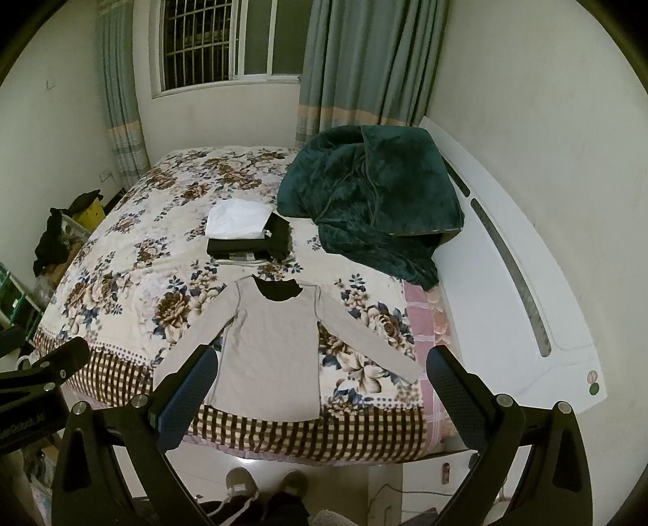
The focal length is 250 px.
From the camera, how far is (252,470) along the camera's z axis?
75.6 centimetres

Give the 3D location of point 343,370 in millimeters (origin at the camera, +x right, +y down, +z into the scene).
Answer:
(61, 280, 673)

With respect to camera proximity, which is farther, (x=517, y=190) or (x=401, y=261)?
(x=401, y=261)

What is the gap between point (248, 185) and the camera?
1229mm

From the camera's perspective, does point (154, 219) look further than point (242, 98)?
No

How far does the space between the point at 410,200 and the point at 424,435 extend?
838 mm

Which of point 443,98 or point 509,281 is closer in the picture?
point 509,281

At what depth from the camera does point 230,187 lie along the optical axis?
3.960ft

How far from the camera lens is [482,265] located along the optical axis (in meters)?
0.741

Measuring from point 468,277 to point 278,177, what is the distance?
1.077m

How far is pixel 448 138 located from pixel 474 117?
0.807 feet

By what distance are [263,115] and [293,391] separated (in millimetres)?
1795

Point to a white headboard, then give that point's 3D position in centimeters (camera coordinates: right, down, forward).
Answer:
[506, 291], at (56.0, 5.8, 60.3)

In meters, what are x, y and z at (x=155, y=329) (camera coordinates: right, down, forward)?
(-0.542, 0.183, 0.666)

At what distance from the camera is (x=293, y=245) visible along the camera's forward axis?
98.4 centimetres

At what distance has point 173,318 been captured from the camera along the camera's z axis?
0.704 meters

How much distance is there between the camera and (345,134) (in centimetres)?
116.0

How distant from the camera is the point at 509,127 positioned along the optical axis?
599 mm
